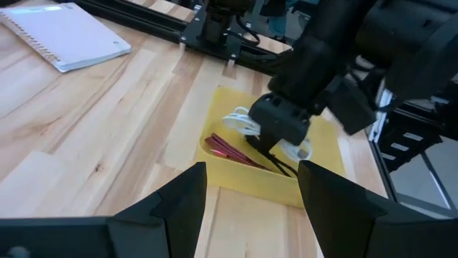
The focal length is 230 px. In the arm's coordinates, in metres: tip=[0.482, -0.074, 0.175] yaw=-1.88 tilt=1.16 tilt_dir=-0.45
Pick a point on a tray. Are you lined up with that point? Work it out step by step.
Tray: pixel (240, 175)
Spot straight below the gripper: below the picture
Offset right in the picture: about 0.042 m
Offset up in the picture: about 0.093 m
Picture right, in the arm's axes = (cos(yaw), sin(yaw)) = (cos(-1.88), sin(-1.88)) = (-0.304, -0.953)
Picture up, in the arm's axes = (-sin(yaw), cos(yaw)) = (0.953, -0.304)
Move = offset right * picture right + offset up * picture up = 0.042 * (-0.304, -0.953) + 0.093 * (0.953, -0.304) = (0.076, -0.068) m
Target = tip + move = (0.482, -0.074) + (0.076, -0.068) = (0.558, -0.142) m
Distance to move = sqrt(0.076^2 + (-0.068)^2) = 0.102 m
Lined up (within 0.02 m)? 0.102 >= 0.02, so no
